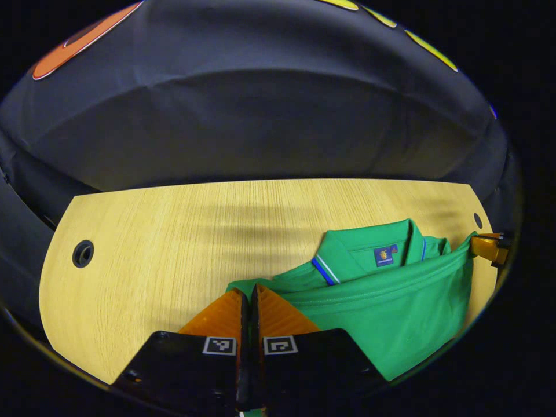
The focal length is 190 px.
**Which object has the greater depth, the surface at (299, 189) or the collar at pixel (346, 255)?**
The surface at (299, 189).

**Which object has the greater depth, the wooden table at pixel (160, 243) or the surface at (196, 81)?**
The wooden table at pixel (160, 243).

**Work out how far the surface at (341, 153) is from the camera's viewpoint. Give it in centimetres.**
~25.4 cm.

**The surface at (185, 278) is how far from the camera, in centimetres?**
~16.8 cm.

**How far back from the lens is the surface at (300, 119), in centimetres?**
~20.1 cm.

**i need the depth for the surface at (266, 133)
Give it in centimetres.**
~21.4 cm.

